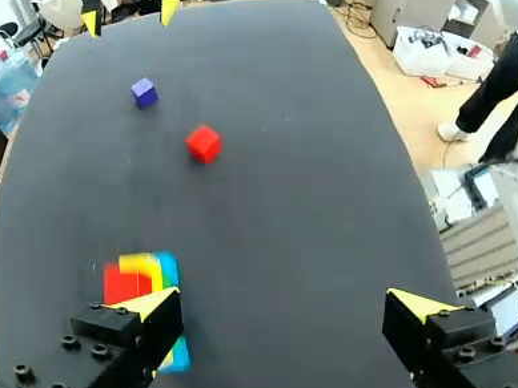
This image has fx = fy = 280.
**Would the small red cube at x=205, y=144 go between two walls 3.1 inches apart? (yes/no)**
yes

